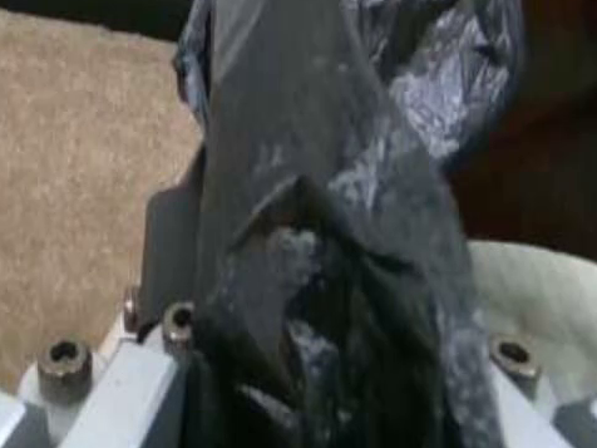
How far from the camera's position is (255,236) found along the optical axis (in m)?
0.087

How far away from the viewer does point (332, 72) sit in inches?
3.55

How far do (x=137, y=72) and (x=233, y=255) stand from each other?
601 millimetres

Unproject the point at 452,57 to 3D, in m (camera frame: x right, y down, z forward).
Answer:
(0.027, -0.023, 0.117)

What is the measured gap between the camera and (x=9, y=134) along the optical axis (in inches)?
20.78

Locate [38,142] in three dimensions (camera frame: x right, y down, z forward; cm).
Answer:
(-24.4, -5.7, 53.9)

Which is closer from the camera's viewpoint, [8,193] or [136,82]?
[8,193]

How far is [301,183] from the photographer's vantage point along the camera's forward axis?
8.5cm

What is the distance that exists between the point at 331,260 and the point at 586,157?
15.2 cm

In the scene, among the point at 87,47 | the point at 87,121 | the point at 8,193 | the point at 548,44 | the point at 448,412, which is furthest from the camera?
the point at 87,47

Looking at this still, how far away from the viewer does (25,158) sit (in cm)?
52.2

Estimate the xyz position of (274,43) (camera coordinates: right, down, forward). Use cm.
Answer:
(-0.4, -2.1, 9.6)

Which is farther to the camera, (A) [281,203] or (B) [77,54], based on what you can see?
(B) [77,54]

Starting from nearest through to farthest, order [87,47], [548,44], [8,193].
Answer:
1. [548,44]
2. [8,193]
3. [87,47]

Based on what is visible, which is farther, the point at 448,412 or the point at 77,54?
the point at 77,54

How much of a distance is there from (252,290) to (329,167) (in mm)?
16

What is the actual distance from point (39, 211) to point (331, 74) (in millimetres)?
468

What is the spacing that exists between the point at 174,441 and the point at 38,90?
1.815 feet

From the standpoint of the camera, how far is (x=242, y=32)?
102 millimetres

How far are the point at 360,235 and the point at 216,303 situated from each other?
22 millimetres

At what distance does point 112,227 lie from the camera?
1.717 feet

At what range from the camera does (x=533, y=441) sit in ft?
0.279

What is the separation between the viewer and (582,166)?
0.687 ft
